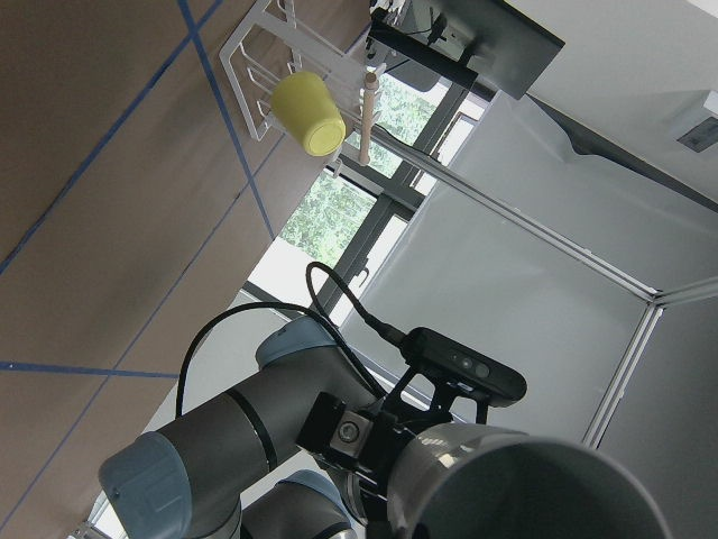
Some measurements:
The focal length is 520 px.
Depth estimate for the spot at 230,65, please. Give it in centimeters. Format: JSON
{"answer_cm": 61.6}
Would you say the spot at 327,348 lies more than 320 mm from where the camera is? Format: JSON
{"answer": true}
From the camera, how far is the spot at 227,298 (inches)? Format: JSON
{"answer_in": 48.1}
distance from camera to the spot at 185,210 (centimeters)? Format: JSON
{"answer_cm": 75.5}
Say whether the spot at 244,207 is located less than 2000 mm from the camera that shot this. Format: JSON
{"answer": true}
